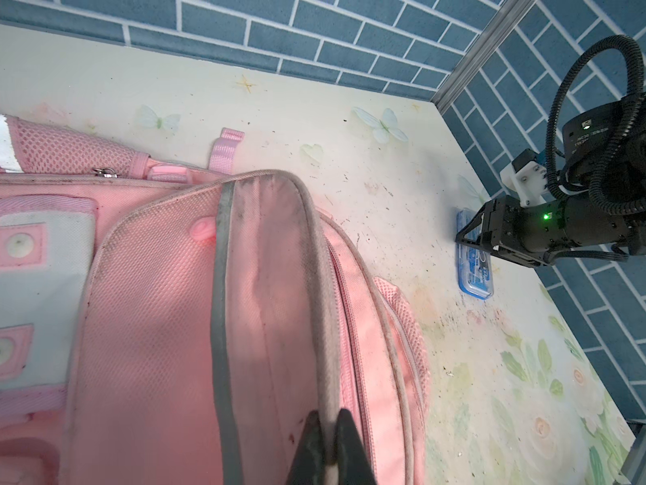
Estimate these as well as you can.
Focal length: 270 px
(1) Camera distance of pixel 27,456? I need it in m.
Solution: roughly 0.140 m
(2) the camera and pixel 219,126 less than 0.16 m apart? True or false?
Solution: false
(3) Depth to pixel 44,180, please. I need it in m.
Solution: roughly 0.192 m
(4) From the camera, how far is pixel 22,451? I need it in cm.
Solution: roughly 14.1 cm
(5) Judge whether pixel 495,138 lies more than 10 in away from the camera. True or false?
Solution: true
